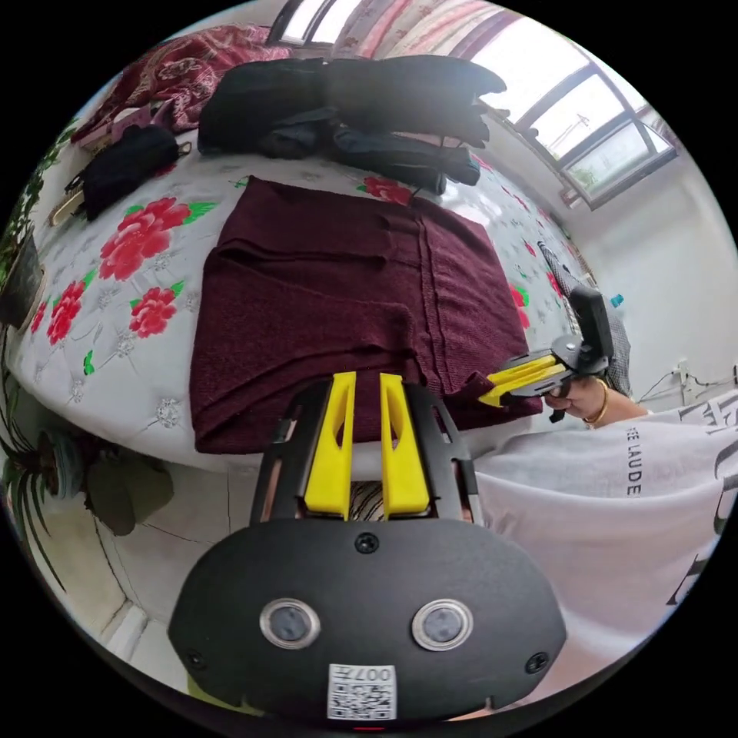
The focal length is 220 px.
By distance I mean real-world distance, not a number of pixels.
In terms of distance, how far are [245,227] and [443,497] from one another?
34.3 centimetres

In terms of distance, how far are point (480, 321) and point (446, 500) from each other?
370 millimetres

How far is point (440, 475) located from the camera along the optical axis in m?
0.07

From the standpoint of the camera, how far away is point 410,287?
1.044 feet

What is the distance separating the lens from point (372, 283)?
0.969 ft

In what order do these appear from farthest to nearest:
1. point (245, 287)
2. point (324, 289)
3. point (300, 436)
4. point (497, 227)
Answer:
point (497, 227)
point (324, 289)
point (245, 287)
point (300, 436)

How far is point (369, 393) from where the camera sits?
24.8 cm

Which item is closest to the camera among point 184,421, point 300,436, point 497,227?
point 300,436

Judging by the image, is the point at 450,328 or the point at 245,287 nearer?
the point at 245,287

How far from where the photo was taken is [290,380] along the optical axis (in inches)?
8.72

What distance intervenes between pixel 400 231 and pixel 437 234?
0.09 metres

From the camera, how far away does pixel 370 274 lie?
297 mm

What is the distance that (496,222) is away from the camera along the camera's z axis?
0.57 metres

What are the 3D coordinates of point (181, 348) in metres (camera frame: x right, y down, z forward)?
(-0.219, -0.031, 0.192)

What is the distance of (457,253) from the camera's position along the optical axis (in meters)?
0.38

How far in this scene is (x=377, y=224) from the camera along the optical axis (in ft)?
1.06

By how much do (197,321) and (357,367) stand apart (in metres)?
0.19

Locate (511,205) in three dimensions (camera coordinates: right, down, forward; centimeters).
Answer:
(70.4, -85.0, 74.1)

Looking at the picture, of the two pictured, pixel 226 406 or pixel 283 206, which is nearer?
pixel 226 406

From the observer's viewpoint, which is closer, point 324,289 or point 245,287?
point 245,287

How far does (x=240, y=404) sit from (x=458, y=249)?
47.3cm

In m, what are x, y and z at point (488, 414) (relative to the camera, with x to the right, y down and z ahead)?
(0.180, 0.060, 0.301)

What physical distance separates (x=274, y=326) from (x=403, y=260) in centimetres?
23.2
